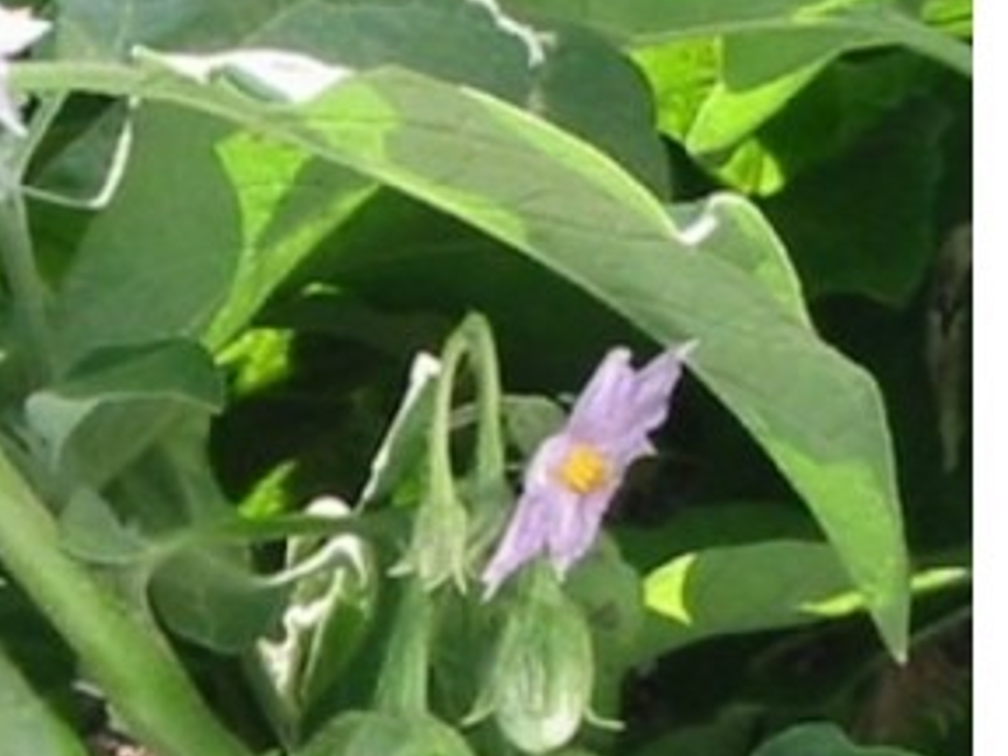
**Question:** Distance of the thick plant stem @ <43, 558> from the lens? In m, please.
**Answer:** 0.792

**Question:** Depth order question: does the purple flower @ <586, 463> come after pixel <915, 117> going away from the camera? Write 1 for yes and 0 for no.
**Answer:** 0

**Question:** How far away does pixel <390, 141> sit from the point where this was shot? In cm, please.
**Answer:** 75.5

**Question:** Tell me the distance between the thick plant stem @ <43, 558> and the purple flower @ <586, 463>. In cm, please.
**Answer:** 7.8

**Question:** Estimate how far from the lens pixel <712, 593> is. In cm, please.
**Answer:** 86.9

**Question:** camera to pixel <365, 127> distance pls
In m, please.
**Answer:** 0.752

